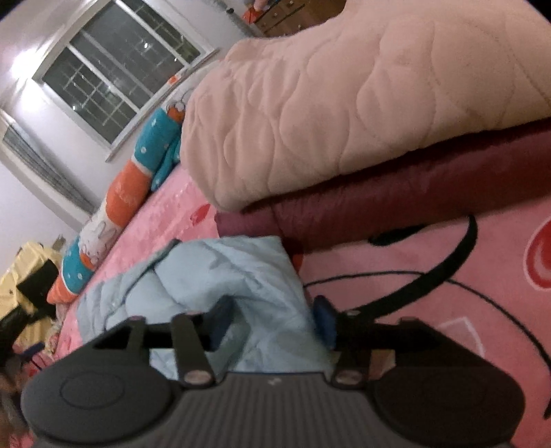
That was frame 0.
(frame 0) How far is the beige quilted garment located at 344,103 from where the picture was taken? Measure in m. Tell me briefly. 0.130 metres from the camera.
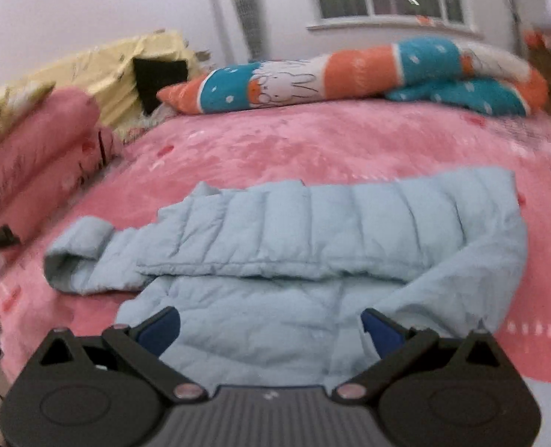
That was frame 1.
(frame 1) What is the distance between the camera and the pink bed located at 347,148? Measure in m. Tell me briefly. About 0.497 metres.
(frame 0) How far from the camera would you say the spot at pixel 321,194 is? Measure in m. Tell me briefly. Estimated at 0.184 metres.
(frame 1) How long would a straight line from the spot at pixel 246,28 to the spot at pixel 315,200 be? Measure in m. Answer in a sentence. I get 2.293 metres.
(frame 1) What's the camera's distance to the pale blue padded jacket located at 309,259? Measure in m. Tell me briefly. About 0.222 metres from the camera.
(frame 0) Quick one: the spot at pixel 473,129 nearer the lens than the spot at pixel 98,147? Yes.
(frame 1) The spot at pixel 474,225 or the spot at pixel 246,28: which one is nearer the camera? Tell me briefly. Going with the spot at pixel 474,225.
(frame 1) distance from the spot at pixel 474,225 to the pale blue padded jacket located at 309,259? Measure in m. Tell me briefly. About 0.160 metres.
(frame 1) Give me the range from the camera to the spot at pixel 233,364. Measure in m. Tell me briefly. Looks like 0.171 metres.
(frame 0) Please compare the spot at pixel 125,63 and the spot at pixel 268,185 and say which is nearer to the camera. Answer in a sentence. I'd say the spot at pixel 268,185.
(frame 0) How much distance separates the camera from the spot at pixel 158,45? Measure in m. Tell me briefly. Looks like 1.653 metres.
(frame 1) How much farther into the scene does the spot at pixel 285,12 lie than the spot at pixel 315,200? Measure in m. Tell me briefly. Around 1.534 metres deeper.
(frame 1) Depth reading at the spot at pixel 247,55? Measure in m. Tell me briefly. Somewhere near 2.033 metres.
